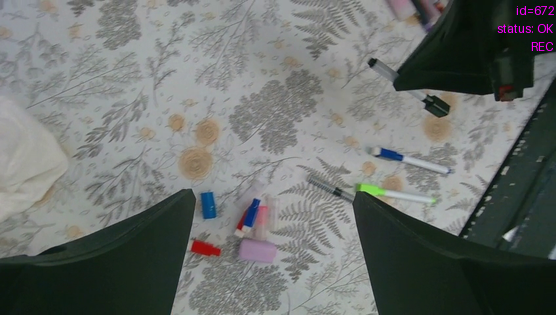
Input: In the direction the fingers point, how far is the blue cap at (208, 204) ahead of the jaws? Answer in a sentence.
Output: It's 91 millimeters.
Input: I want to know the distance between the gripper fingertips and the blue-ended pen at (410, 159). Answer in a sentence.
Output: It measures 284 millimeters.
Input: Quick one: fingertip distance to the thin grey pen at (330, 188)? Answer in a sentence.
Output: I'd put it at 215 millimeters.
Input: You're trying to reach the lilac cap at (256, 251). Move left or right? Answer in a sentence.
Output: The answer is left.
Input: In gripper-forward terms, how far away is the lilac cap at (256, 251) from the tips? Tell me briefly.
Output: About 48 millimeters.
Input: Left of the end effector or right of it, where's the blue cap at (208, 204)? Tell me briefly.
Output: Looks like left.
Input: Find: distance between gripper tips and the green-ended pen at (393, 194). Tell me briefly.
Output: 263 millimeters from the fingertips.
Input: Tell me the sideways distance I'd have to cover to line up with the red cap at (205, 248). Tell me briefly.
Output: Close to 84 millimeters to the left.
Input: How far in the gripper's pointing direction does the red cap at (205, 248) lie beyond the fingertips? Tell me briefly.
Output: 50 millimeters more.
